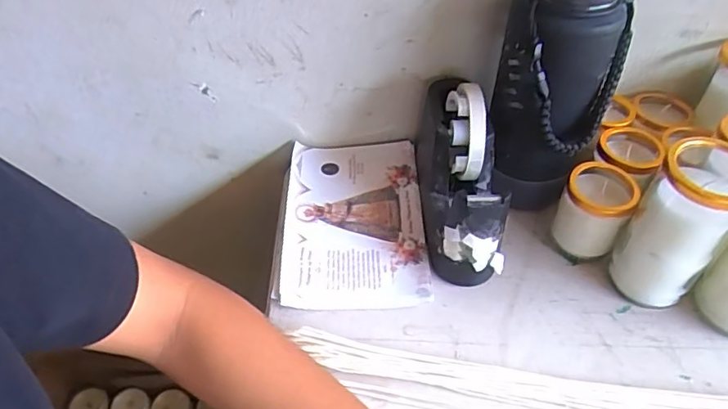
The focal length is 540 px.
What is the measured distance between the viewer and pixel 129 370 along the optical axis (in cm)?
101.2

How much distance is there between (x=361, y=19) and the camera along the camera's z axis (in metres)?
0.54

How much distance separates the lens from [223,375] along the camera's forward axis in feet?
1.13

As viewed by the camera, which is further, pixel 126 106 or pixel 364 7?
pixel 126 106

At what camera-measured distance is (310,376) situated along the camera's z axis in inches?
13.90

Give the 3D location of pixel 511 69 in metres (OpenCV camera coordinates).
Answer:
(0.134, -0.123, 0.489)

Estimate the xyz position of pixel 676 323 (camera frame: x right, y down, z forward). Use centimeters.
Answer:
(27.7, 10.6, 47.6)

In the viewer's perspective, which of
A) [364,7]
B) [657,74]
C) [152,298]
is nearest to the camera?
[152,298]

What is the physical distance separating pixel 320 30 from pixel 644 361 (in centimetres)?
42.8

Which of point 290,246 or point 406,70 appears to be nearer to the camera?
point 290,246

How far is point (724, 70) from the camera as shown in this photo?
544mm

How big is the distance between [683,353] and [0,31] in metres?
0.70

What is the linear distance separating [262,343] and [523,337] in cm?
23.3

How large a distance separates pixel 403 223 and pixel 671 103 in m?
0.32

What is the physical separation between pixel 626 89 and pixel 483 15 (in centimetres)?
19.5

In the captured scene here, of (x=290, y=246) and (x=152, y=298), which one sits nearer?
(x=152, y=298)

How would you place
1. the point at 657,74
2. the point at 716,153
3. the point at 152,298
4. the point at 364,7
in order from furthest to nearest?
the point at 657,74 → the point at 364,7 → the point at 716,153 → the point at 152,298

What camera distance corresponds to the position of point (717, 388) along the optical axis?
0.43m

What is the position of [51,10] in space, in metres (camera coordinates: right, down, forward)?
(-0.301, -0.187, 0.516)

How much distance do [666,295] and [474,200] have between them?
19.8cm

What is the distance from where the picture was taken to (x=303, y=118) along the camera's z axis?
61.4cm

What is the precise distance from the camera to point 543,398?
1.385 ft

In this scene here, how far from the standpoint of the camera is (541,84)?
17.63 inches
